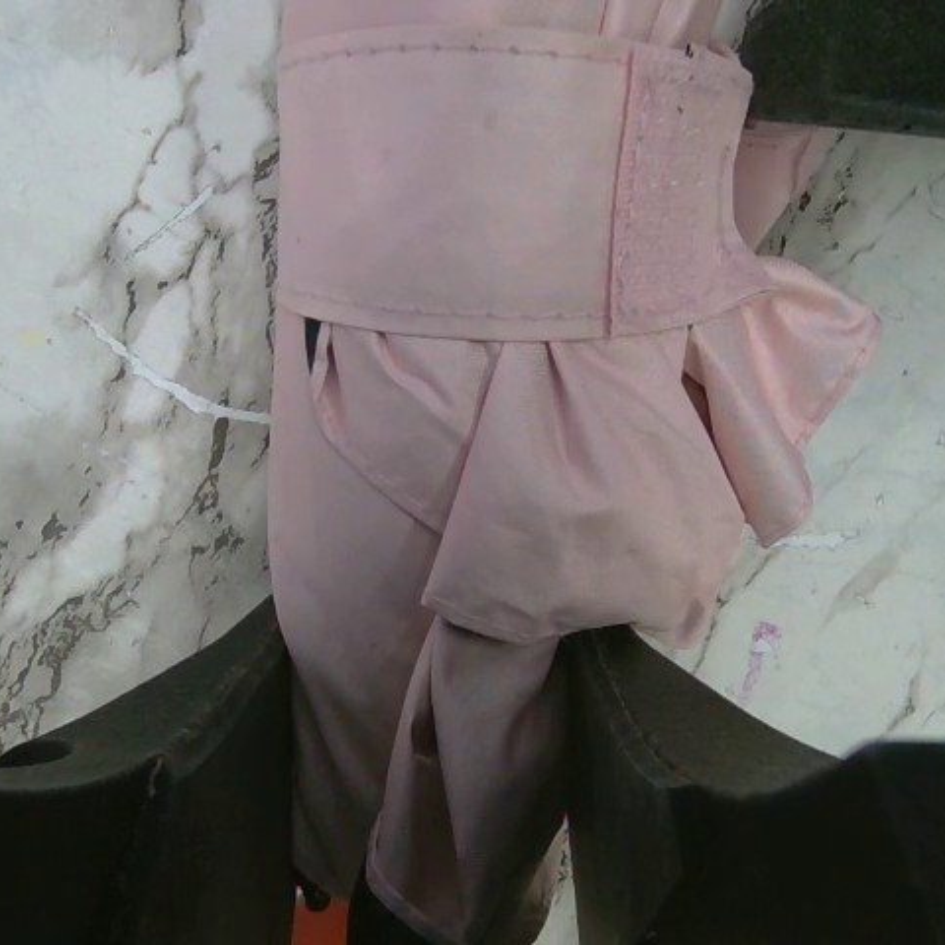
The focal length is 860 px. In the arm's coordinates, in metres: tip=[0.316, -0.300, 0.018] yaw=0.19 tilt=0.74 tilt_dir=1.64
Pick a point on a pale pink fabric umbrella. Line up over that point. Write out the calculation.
Pale pink fabric umbrella: pixel (560, 373)
Spot straight below the gripper: (437, 589)
Error right in the picture ≈ 0.009 m
Error up in the picture ≈ 0.038 m
Picture right, in the arm's axes = (cos(yaw), sin(yaw)) = (cos(0.19), sin(0.19)) = (0.982, 0.189)
Picture up, in the arm's axes = (-sin(yaw), cos(yaw)) = (-0.189, 0.982)
Move = error right × picture right + error up × picture up = 0.009 × (0.982, 0.189) + 0.038 × (-0.189, 0.982) = (0.002, 0.039) m
Goal = tip + move = (0.316, -0.300) + (0.002, 0.039) = (0.318, -0.261) m
Distance to move = √(0.002² + 0.039²) = 0.039 m
Lined up before the move (within 0.02 m)? 0.039 ≥ 0.02, so no
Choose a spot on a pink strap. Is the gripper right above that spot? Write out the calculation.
Pink strap: pixel (508, 156)
Spot straight below the gripper: (437, 589)
Error right in the picture ≈ 0.003 m
Error up in the picture ≈ 0.060 m
Picture right, in the arm's axes = (cos(yaw), sin(yaw)) = (cos(0.19), sin(0.19)) = (0.982, 0.189)
Picture up, in the arm's axes = (-sin(yaw), cos(yaw)) = (-0.189, 0.982)
Move = error right × picture right + error up × picture up = 0.003 × (0.982, 0.189) + 0.060 × (-0.189, 0.982) = (-0.008, 0.059) m
Goal = tip + move = (0.316, -0.300) + (-0.008, 0.059) = (0.308, -0.241) m
Distance to move = √((-0.008)² + 0.059²) = 0.060 m
Lined up (within 0.02 m)? 0.060 ≥ 0.02, so no
